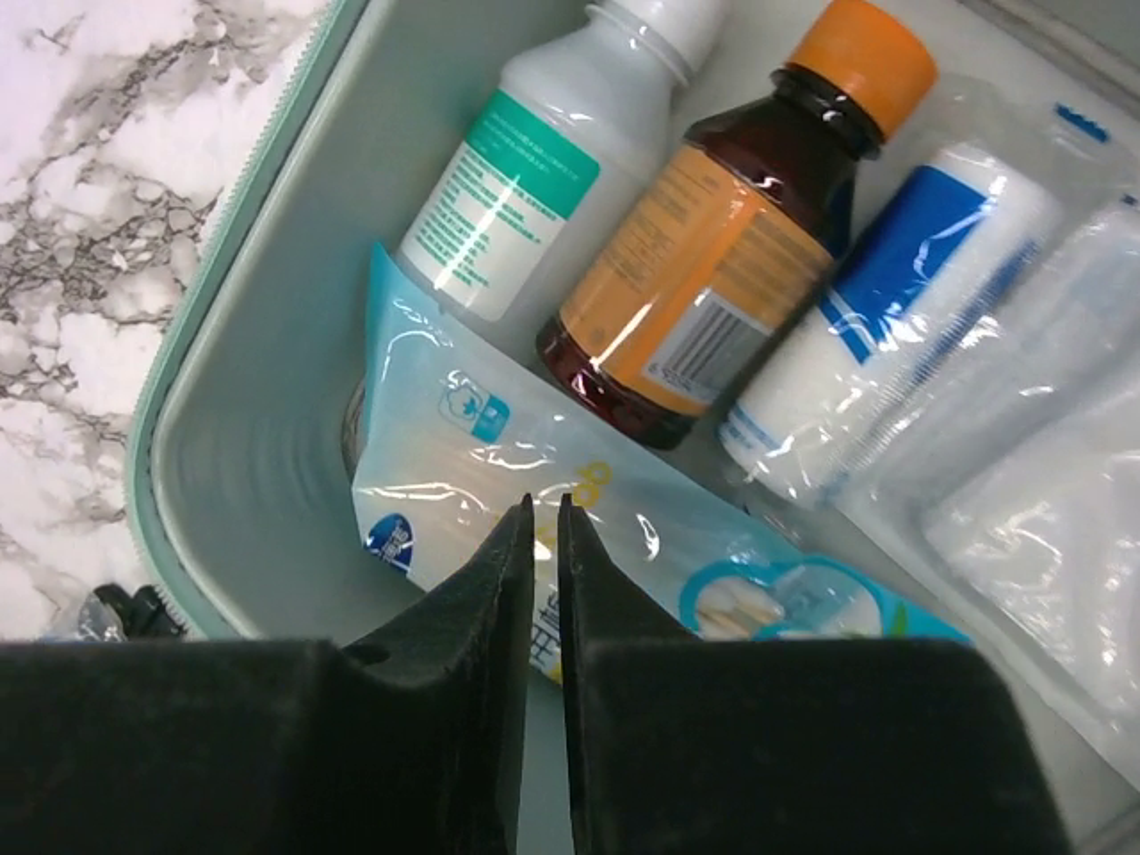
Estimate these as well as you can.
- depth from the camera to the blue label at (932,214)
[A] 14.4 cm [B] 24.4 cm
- [A] 14.4 cm
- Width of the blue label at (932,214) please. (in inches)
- 0.7 in
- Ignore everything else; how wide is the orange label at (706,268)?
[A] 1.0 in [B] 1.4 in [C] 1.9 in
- [C] 1.9 in
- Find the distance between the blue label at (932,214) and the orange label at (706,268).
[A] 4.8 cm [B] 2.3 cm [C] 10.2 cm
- [A] 4.8 cm
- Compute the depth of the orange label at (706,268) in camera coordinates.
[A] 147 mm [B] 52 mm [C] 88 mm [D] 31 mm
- [A] 147 mm
